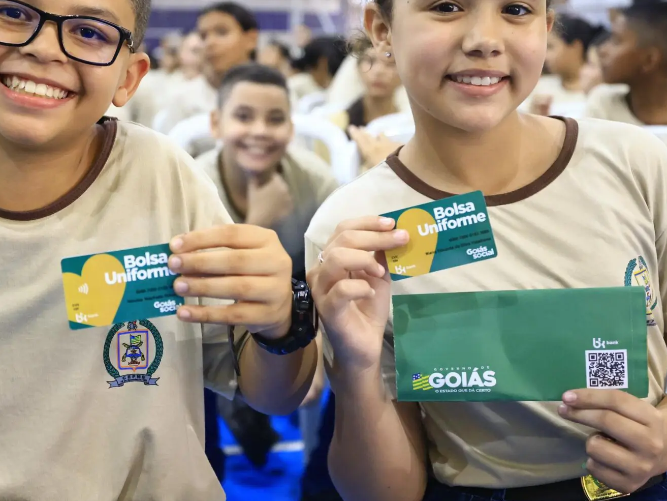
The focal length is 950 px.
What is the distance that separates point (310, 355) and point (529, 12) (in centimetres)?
46

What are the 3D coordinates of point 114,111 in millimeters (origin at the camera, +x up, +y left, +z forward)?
(398, 629, 2661)

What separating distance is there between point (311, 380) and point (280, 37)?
12509 mm

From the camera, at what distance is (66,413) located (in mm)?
1011

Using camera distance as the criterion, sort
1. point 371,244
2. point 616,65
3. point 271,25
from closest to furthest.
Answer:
1. point 371,244
2. point 616,65
3. point 271,25

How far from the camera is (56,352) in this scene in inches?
40.0

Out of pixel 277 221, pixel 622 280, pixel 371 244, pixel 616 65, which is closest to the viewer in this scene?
pixel 371 244

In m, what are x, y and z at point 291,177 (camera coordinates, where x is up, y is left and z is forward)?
(0.19, 0.11, 2.46)

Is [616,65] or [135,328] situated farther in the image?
[616,65]

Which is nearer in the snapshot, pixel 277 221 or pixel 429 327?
pixel 429 327

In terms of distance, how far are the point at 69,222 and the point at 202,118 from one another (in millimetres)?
2094

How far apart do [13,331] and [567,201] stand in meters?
0.64

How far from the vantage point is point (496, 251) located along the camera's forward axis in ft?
3.33

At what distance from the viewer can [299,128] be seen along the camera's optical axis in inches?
120

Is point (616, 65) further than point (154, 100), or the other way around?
point (154, 100)

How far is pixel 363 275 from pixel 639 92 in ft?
7.29

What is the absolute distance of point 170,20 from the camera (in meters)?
12.7

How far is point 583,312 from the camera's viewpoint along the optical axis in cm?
93

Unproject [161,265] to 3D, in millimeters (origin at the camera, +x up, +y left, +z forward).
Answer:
(-14, 159, 866)

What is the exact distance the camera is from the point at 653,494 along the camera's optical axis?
3.59 ft

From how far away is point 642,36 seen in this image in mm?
2907

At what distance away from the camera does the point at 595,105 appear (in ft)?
9.84

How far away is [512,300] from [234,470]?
181 centimetres
